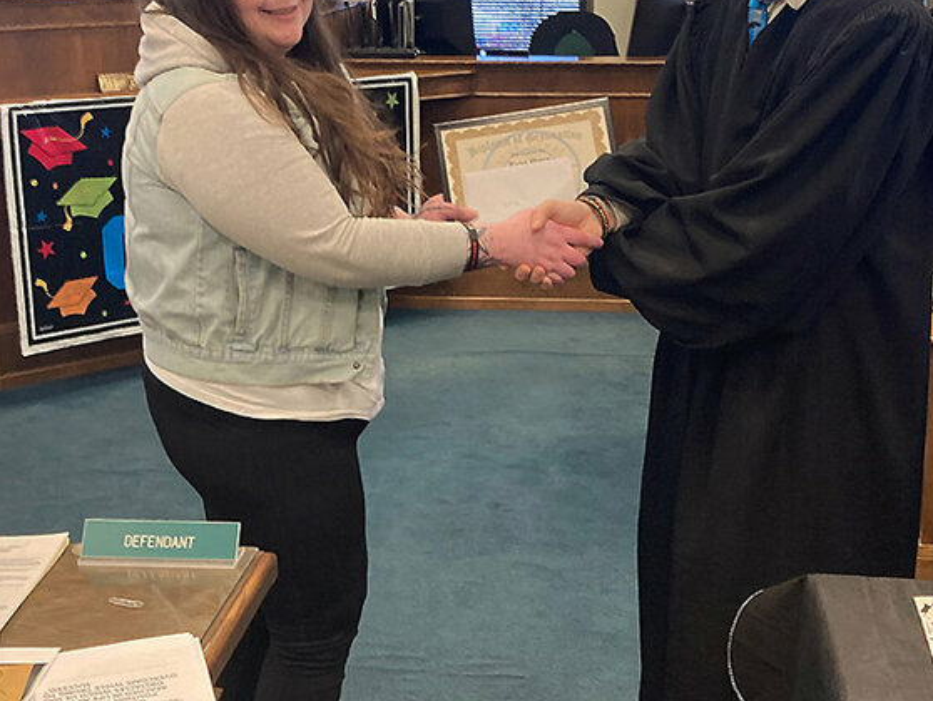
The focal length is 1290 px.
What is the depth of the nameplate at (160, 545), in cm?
142.4
